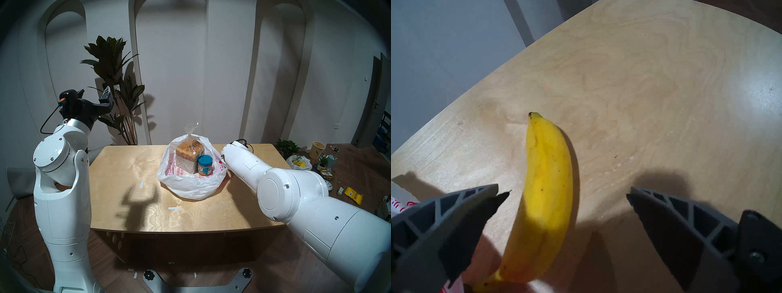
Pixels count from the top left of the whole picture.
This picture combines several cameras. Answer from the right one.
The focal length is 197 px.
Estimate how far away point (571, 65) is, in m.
0.243
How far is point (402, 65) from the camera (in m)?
1.018
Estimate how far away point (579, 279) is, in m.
0.120
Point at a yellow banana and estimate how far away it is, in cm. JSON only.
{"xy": [545, 198], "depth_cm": 12.1}
